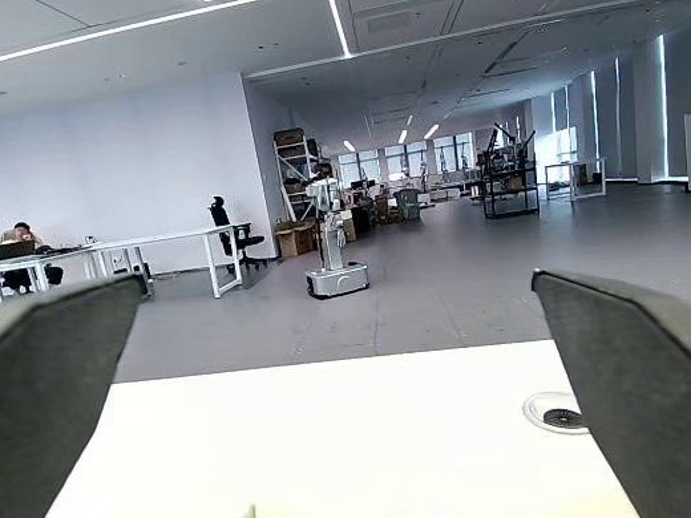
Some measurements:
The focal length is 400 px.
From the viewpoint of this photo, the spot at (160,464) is 34.9 cm away.
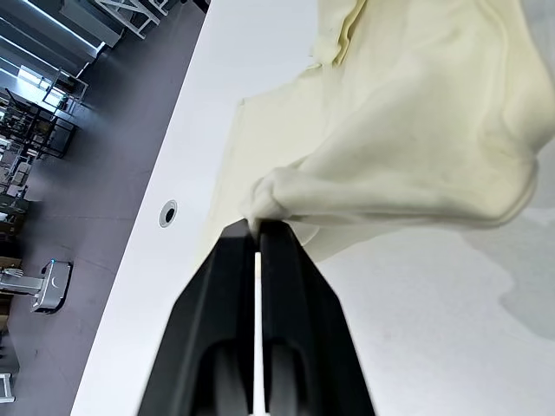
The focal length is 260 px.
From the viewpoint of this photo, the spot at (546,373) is 17.1 cm away.
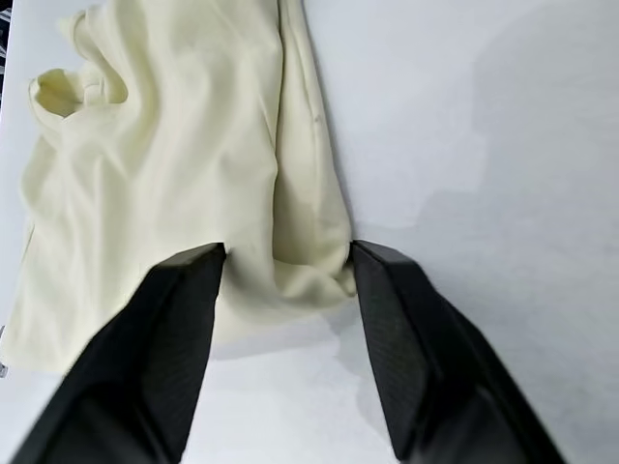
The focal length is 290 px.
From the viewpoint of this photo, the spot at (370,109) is 10.2 cm away.
